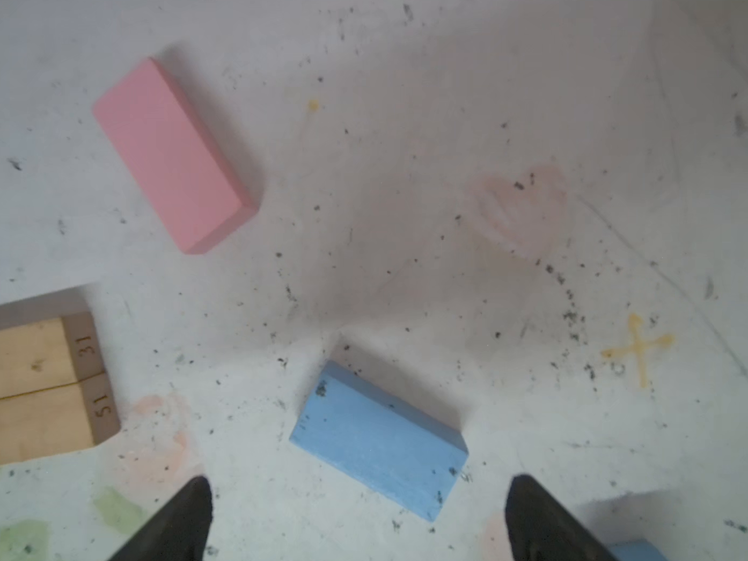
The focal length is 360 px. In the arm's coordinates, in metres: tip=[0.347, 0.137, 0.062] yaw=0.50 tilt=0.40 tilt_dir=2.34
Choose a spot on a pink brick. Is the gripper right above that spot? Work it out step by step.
Pink brick: at (153, 127)
Where the gripper would land: (367, 430)
Gap right in the image ≈ -0.077 m
Gap up in the image ≈ 0.101 m
Image right, in the arm's axes = (cos(yaw), sin(yaw)) = (cos(0.50), sin(0.50)) = (0.878, 0.479)
Image up, in the arm's axes = (-sin(yaw), cos(yaw)) = (-0.479, 0.878)
Move = gap right × image right + gap up × image up = -0.077 × (0.878, 0.479) + 0.101 × (-0.479, 0.878) = (-0.116, 0.052) m
Goal = tip + move = (0.347, 0.137) + (-0.116, 0.052) = (0.231, 0.189) m
Distance to move = √((-0.116)² + 0.052²) = 0.127 m
Lined up (within 0.02 m)? 0.127 ≥ 0.02, so no
